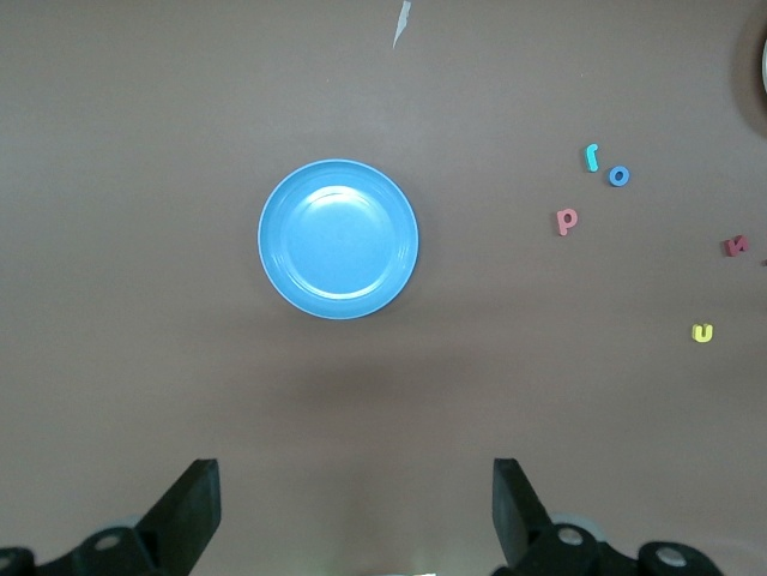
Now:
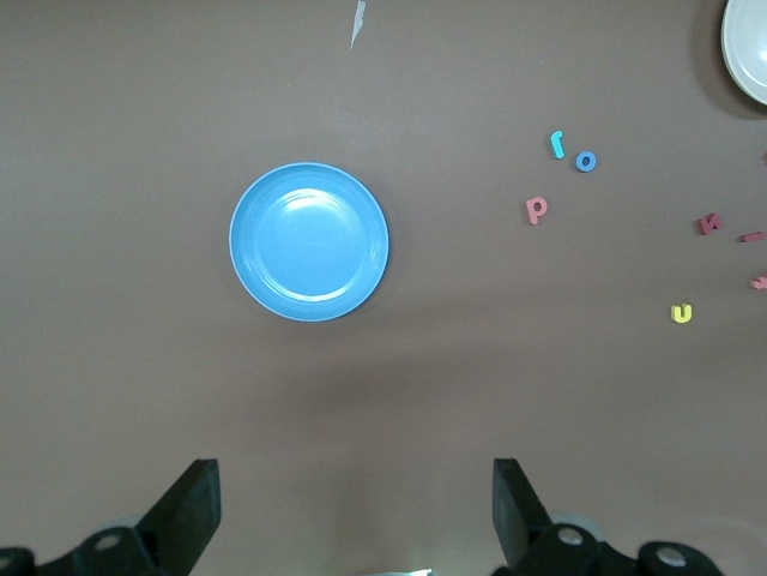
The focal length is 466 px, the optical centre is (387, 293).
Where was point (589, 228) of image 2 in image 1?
[617, 243]
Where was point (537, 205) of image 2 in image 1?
[567, 217]
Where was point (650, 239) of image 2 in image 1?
[676, 257]
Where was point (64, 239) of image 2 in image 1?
[90, 221]
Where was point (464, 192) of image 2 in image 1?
[496, 199]
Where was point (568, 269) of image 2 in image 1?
[594, 282]
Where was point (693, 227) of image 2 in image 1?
[720, 248]
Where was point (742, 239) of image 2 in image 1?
[766, 263]
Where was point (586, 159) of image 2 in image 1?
[619, 173]
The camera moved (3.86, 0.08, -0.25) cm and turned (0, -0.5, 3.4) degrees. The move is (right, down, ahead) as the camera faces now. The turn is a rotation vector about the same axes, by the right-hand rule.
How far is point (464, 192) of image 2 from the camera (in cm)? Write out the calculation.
Match in image 1: (496, 199)
Lens distortion: small
Without the rotation = (496, 199) rotated by (0, 0.5, -3.4) degrees = (495, 192)
Disparity in x = 495 - 464 = 31 px
Pixels from centre = 495 - 387 = 108 px
Depth = (focal length × move right - pixels from centre × move ahead) / disparity = (466 × 3.86 - 108 × (-0.25)) / 31 = (1798.76 - (-27)) / 31 = 1825.76 / 31 = 58.9 cm
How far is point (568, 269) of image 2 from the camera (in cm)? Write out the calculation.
Match in image 1: (594, 282)
Lens distortion: small
Without the rotation = (594, 282) rotated by (0, 0.5, -3.4) degrees = (598, 270)
Disparity in x = 598 - 568 = 30 px
Pixels from centre = 598 - 387 = 211 px
Depth = (focal length × move right - pixels from centre × move ahead) / disparity = (466 × 3.86 - 211 × (-0.25)) / 30 = (1798.76 - (-52.75)) / 30 = 1851.51 / 30 = 61.7 cm
